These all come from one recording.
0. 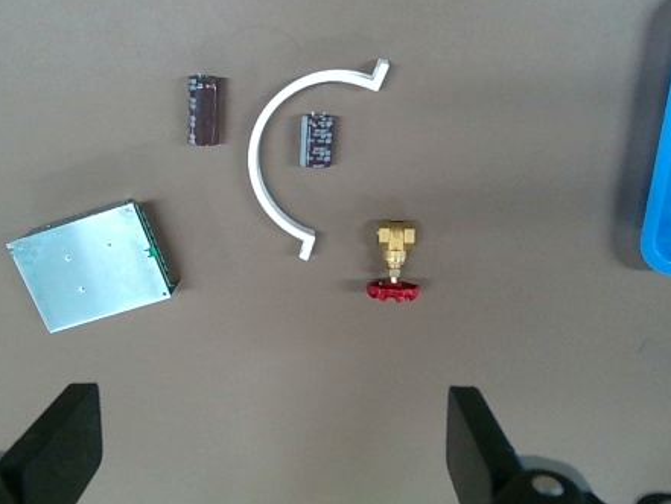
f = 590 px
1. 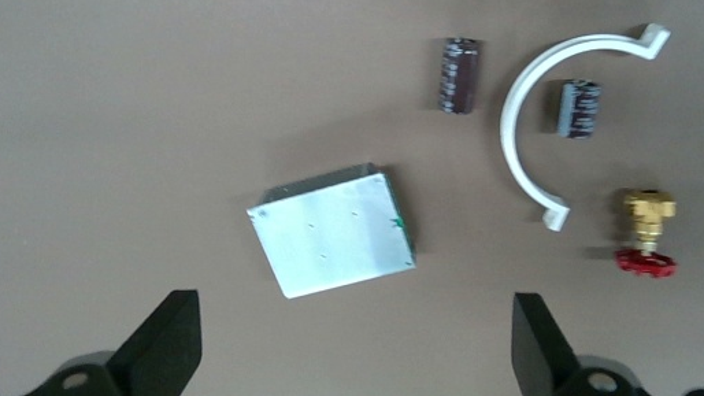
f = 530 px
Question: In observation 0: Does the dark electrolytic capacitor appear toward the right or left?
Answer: left

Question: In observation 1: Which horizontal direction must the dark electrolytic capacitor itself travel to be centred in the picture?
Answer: left

